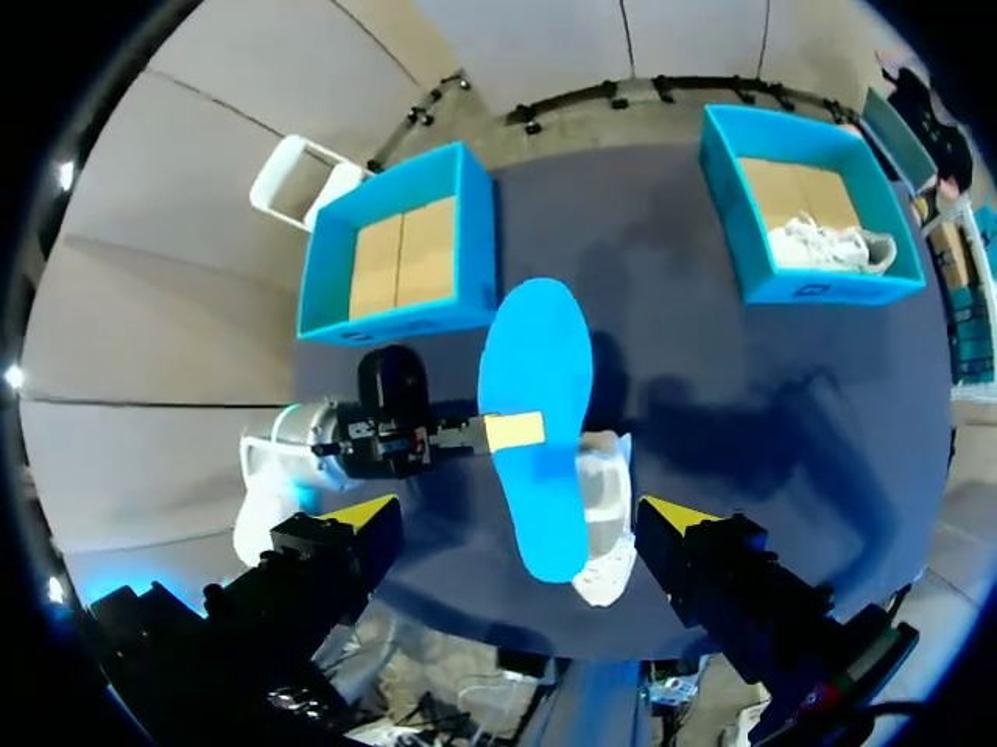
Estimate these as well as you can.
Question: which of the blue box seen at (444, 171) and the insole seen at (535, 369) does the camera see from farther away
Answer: the blue box

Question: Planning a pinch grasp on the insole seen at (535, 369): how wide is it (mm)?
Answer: 64 mm

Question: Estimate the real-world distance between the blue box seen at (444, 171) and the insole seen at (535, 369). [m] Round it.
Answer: 0.48 m

